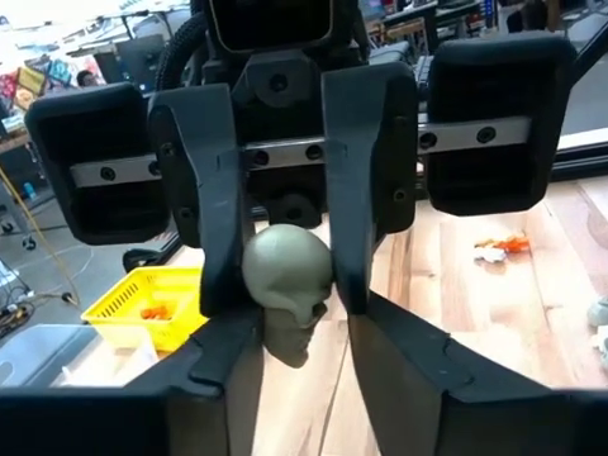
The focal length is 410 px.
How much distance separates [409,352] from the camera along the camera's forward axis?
0.07 m

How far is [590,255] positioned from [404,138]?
40.6 cm

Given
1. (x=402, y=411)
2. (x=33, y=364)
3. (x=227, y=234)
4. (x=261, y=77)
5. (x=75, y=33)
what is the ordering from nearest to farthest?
(x=402, y=411), (x=227, y=234), (x=261, y=77), (x=33, y=364), (x=75, y=33)

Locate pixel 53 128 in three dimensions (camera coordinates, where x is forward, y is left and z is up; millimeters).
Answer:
(146, 94, 37)

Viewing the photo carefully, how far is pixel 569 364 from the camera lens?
33.5 cm

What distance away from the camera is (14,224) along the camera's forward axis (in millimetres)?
4372

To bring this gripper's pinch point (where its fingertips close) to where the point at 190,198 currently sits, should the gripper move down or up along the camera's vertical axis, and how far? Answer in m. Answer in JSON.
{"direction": "up", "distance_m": 0.031}

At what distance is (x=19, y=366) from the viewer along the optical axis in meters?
0.43

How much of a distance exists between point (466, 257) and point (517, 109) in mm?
369

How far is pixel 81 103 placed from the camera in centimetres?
14.0

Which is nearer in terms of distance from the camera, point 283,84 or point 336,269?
point 336,269

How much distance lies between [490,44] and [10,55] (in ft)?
19.51

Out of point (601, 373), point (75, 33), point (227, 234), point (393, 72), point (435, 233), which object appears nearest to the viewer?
point (227, 234)

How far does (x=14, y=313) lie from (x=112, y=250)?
0.88 meters

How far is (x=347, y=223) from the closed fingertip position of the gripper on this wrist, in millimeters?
25

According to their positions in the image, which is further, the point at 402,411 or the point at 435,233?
the point at 435,233

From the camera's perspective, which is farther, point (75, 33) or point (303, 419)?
point (75, 33)

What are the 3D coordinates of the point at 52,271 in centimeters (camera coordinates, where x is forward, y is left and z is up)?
(324.2, 209.9, -36.5)

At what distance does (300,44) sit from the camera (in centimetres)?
15.6

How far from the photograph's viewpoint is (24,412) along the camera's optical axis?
0.03 metres

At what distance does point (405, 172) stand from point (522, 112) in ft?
0.16

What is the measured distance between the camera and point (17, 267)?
11.666 ft

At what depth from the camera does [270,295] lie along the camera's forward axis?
93mm

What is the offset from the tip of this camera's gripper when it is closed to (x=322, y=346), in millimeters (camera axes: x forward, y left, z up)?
(311, -17, -101)

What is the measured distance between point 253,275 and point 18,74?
5.95 metres

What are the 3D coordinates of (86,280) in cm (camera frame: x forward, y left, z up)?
(291.1, 161.5, -39.1)

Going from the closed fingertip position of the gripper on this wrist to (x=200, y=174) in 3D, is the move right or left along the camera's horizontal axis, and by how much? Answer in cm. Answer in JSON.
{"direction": "left", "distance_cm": 3.1}
